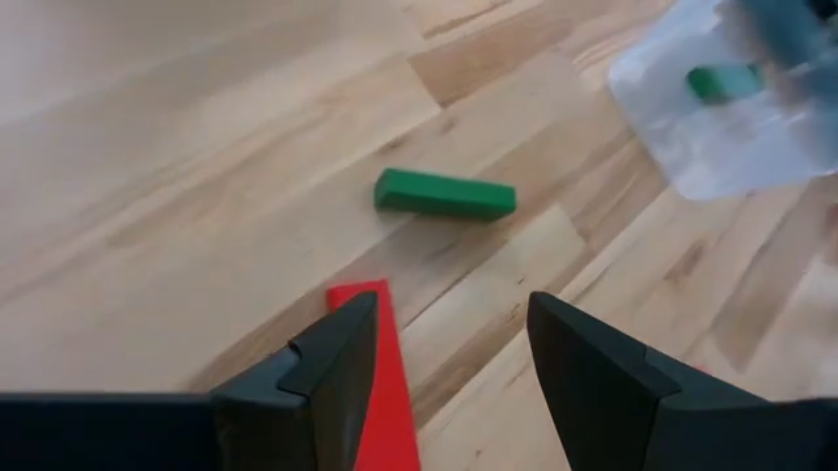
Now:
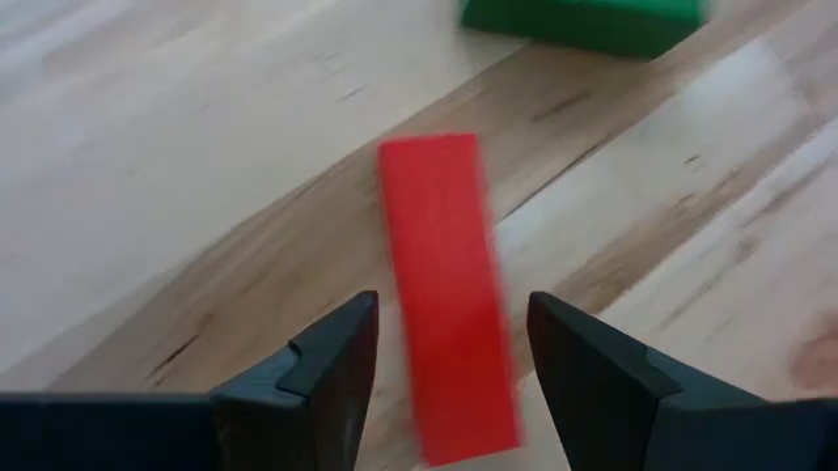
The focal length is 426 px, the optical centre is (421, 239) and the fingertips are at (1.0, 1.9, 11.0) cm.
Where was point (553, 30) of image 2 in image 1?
[430, 211]
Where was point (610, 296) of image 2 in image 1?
[469, 375]
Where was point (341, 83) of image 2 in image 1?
[302, 246]
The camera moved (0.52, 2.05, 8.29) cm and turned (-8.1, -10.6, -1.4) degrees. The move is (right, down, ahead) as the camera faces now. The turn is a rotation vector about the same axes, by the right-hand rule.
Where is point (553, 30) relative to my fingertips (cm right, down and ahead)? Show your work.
Match in image 1: (430, 211)
Lens distortion: small
Without the rotation = (430, 211) rotated by (8.1, 10.6, 1.4) degrees = (513, 149)
Parallax in y = 149 - 30 = 119 px
Pixels from centre = 149 - 239 = -90 px
Depth = (focal length * move down - pixels from centre * move ahead) / parallax = (426 * 2.05 - (-90) * 8.29) / 119 = (873.3 - (-746.1)) / 119 = 1619.4 / 119 = 13.6 cm
Right of the camera = (x - centre x) * depth / focal length = (553 - 421) * 13.6 / 426 = 4.2 cm
Down from the camera = (y - centre y) * depth / focal length = (30 - 239) * 13.6 / 426 = -6.7 cm
From the fingertips = (right, down, depth) - fingertips = (4.2, -6.7, 13.6) - (1.0, 1.9, 11.0) = (3.2, -8.6, 2.6) cm
Between the fingers? no
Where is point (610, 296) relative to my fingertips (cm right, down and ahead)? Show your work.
Match in image 1: (469, 375)
Lens distortion: small
Without the rotation = (469, 375) rotated by (8.1, 10.6, 1.4) degrees = (546, 317)
Parallax in x = 546 - 610 = -64 px
Pixels from centre = 546 - 421 = 125 px
Depth = (focal length * move right - pixels from centre * move ahead) / parallax = (426 * 0.52 - 125 * 8.29) / (-64) = (221.52 - 1036.25) / (-64) = -814.73 / (-64) = 12.7 cm
Right of the camera = (x - centre x) * depth / focal length = (610 - 421) * 12.7 / 426 = 5.6 cm
Down from the camera = (y - centre y) * depth / focal length = (296 - 239) * 12.7 / 426 = 1.7 cm
From the fingertips = (right, down, depth) - fingertips = (5.6, 1.7, 12.7) - (1.0, 1.9, 11.0) = (4.6, -0.2, 1.7) cm
Between the fingers? no
